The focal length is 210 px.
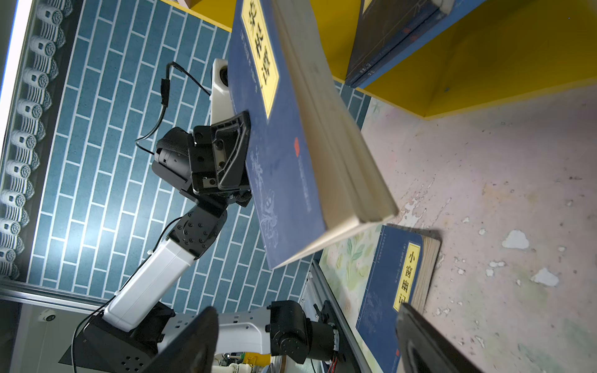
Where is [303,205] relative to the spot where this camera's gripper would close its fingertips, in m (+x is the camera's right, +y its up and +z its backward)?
(0.001, 0.046, 0.000)

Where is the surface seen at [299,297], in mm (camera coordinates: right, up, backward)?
(-13, -343, -750)

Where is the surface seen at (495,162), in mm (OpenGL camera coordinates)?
(218, 35, -239)

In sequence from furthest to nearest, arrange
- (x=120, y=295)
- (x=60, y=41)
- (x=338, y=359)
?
(x=60, y=41) → (x=338, y=359) → (x=120, y=295)

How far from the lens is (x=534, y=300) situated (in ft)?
0.576

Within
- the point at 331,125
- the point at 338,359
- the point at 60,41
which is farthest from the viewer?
the point at 60,41

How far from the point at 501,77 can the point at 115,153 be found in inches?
33.51

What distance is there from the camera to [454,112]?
0.311 metres

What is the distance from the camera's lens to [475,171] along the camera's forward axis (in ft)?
0.848

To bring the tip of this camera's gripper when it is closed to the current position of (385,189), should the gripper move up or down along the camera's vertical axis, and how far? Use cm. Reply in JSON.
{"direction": "up", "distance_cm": 5.2}

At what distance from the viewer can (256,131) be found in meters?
0.150

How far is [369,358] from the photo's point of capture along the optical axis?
342mm

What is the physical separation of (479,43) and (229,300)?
2.754 ft

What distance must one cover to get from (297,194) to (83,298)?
2.956ft

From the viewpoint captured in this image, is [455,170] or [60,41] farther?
[60,41]

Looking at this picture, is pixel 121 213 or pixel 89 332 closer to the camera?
pixel 89 332

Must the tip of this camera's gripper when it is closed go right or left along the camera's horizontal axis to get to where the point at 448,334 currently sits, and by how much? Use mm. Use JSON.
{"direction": "right", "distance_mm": 164}

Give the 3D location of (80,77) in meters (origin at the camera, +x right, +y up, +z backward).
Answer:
(-0.599, 0.298, -0.568)

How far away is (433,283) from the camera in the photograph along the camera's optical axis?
0.271 metres

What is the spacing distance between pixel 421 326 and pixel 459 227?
234 mm

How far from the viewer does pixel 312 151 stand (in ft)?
0.273

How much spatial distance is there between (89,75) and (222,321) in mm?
703

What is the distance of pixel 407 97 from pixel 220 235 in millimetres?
615

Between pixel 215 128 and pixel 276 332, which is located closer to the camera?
pixel 215 128

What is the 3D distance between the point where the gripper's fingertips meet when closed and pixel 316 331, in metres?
0.386

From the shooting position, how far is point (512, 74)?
0.239 metres

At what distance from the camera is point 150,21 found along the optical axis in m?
0.578
